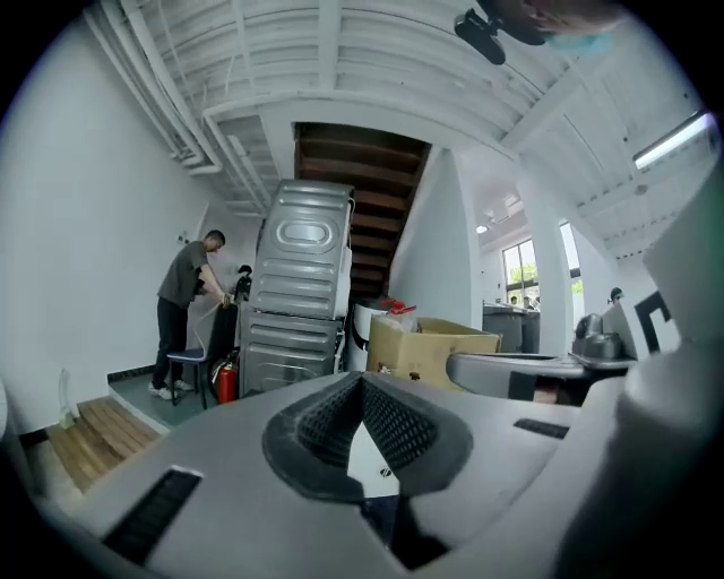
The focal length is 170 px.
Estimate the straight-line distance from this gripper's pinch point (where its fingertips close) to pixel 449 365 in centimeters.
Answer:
6.4

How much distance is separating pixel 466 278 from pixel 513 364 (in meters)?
1.110

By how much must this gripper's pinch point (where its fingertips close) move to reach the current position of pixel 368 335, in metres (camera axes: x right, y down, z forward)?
(0.058, 0.354, 1.385)

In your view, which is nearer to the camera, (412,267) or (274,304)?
(274,304)

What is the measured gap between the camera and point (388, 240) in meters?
2.167

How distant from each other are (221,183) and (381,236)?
2365mm

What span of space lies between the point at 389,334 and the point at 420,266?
45.68 inches

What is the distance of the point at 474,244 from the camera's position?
1018mm

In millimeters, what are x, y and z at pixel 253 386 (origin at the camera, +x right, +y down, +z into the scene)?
(-565, 512, 750)

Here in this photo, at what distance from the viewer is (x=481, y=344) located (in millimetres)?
661

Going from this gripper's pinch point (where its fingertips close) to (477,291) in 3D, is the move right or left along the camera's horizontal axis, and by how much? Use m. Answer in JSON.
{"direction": "right", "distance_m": 0.735}

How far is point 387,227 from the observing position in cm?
194.7

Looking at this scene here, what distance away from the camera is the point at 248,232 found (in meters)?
2.745

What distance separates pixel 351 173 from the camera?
4.821 ft

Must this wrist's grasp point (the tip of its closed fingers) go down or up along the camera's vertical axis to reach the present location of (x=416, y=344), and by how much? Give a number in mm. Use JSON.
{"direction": "down", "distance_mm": 158}

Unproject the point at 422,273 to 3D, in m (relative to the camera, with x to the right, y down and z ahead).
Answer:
(0.611, -0.166, 1.635)

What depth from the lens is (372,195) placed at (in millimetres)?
1719

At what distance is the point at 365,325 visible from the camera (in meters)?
1.530

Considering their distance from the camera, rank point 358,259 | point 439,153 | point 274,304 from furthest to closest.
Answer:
point 358,259, point 439,153, point 274,304

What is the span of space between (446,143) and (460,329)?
150.2cm

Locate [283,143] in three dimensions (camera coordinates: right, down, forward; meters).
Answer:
(-0.707, -1.346, 1.201)

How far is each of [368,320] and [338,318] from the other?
2.167 feet

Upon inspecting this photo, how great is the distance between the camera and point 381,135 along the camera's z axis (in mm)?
1277

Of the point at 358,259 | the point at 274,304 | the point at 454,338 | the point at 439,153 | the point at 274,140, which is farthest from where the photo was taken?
the point at 358,259

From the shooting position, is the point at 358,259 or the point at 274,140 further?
the point at 358,259

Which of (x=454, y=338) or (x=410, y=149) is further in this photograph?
(x=410, y=149)

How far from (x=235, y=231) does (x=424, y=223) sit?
285.6cm
